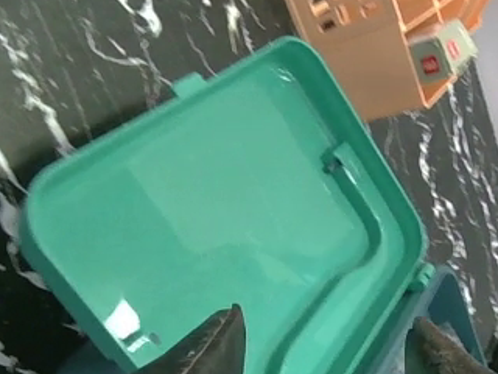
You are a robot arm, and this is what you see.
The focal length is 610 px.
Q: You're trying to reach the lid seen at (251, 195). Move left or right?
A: I'm going with left.
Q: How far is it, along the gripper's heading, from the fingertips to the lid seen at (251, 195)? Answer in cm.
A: Approximately 14.5 centimeters.
